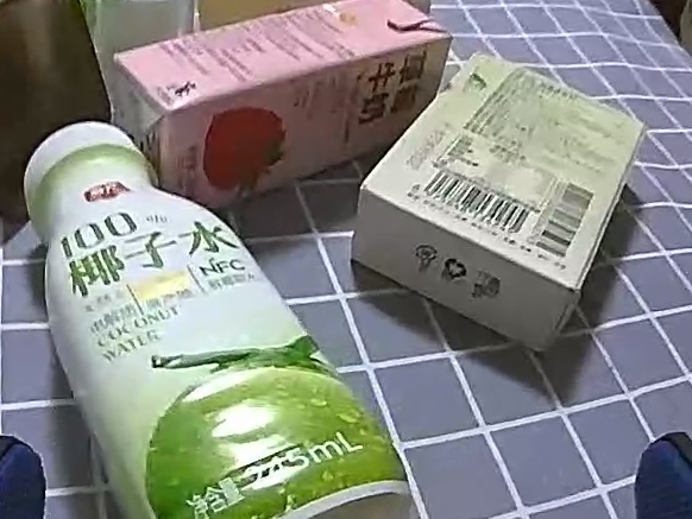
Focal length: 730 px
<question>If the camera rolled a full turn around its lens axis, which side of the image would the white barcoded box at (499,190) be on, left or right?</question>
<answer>Right.</answer>
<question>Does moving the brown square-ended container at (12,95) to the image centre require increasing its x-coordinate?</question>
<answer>Yes.</answer>
